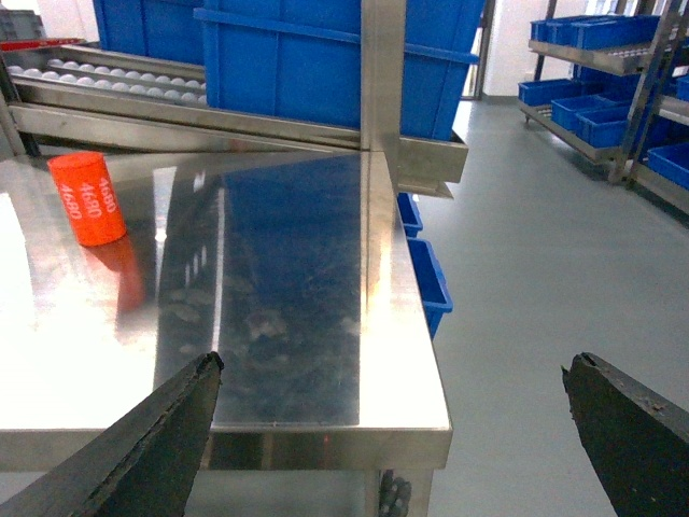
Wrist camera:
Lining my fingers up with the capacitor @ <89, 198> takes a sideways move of 26.4 cm to the left.
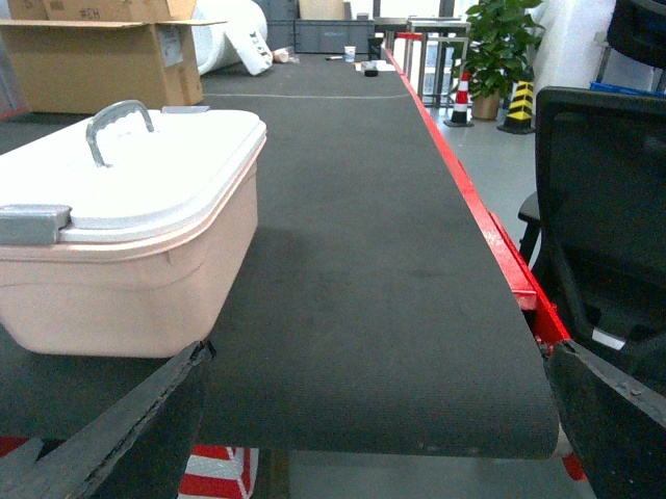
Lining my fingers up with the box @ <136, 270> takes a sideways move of 16.2 cm to the left.
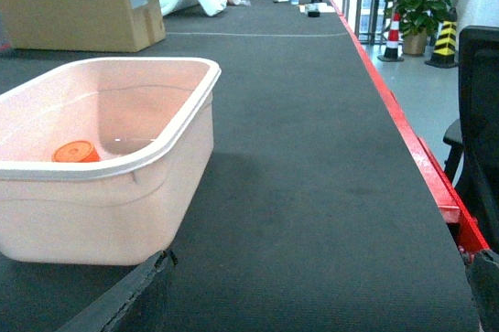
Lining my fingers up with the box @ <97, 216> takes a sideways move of 18.2 cm to the left.
